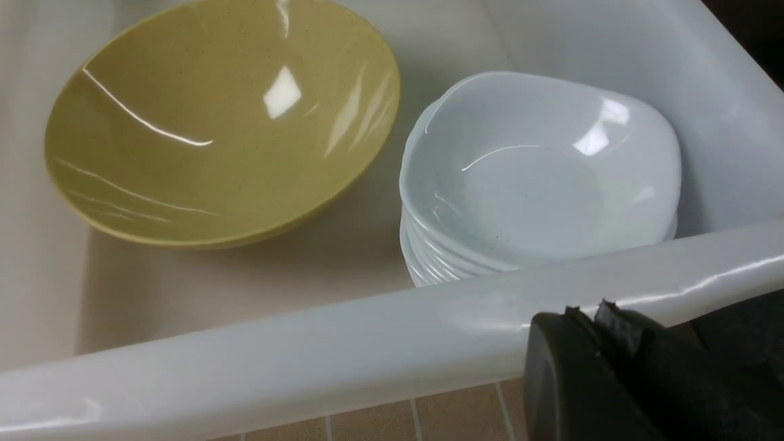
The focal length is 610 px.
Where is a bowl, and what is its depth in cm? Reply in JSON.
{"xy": [224, 115], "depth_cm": 46.6}
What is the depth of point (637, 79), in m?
0.34
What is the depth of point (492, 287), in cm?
22.3
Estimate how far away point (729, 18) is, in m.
0.44
